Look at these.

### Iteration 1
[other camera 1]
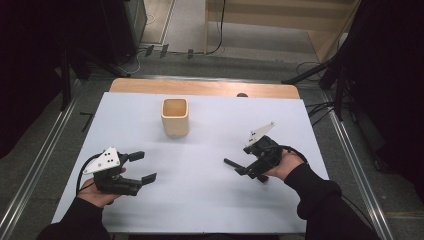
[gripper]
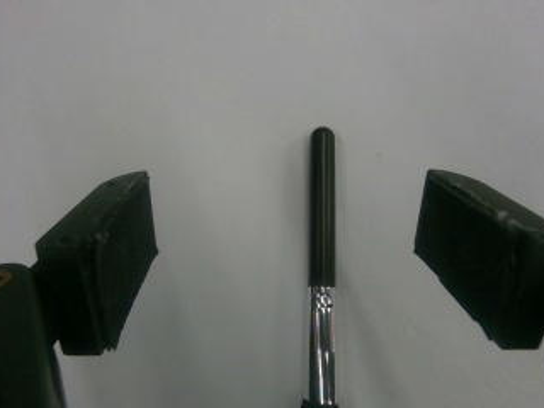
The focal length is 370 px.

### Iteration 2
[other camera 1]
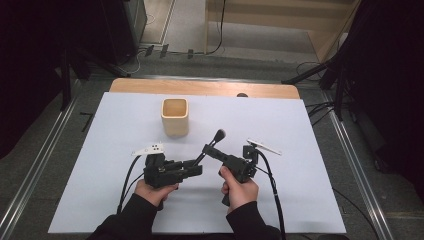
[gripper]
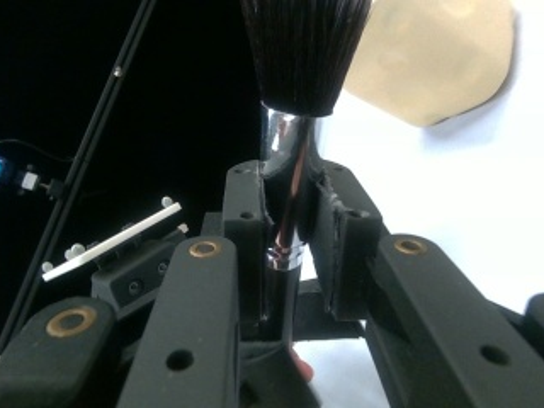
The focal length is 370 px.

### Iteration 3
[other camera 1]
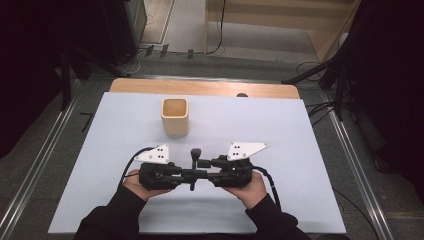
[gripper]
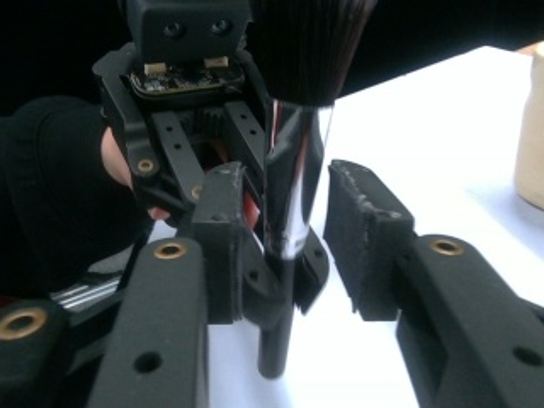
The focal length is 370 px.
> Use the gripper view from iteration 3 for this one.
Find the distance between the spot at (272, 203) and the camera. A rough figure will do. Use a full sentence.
Along the camera's viewing axis, the spot at (272, 203) is 10 cm out.
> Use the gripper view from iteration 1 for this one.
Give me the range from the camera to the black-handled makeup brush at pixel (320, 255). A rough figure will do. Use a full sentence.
The black-handled makeup brush at pixel (320, 255) sits 16 cm from the camera.
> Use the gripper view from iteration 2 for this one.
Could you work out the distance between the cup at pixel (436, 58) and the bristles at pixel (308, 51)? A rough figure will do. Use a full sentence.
The actual distance between the cup at pixel (436, 58) and the bristles at pixel (308, 51) is close to 18 cm.
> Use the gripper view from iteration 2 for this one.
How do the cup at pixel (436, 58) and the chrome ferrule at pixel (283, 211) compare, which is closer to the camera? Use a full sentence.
Checking the cup at pixel (436, 58) against the chrome ferrule at pixel (283, 211), the one with less depth is the chrome ferrule.
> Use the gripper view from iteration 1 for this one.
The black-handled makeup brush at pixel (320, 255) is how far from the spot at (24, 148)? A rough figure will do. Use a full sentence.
A string stretched from the spot at (24, 148) to the black-handled makeup brush at pixel (320, 255) would measure 16 cm.
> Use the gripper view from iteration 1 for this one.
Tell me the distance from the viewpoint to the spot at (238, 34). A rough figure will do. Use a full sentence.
Looking through the camera, the spot at (238, 34) is about 20 cm away.
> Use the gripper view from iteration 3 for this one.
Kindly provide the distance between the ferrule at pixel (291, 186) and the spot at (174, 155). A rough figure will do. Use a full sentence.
Measured in 3D, the distance from the ferrule at pixel (291, 186) to the spot at (174, 155) is 6 cm.
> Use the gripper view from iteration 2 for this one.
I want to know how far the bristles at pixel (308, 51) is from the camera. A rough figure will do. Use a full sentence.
Relative to the camera, the bristles at pixel (308, 51) sits at a depth of 8 cm.
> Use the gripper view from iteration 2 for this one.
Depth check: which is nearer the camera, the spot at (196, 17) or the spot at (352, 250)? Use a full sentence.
Of the spot at (352, 250) and the spot at (196, 17), the one nearer the lens is the spot at (352, 250).
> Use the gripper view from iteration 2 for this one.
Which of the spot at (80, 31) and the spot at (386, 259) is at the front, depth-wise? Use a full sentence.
In the comparison between the spot at (80, 31) and the spot at (386, 259), the closer to the camera is the spot at (386, 259).
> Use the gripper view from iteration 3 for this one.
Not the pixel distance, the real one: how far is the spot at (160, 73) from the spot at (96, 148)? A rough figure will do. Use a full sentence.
The distance from the spot at (160, 73) to the spot at (96, 148) is 9 cm.
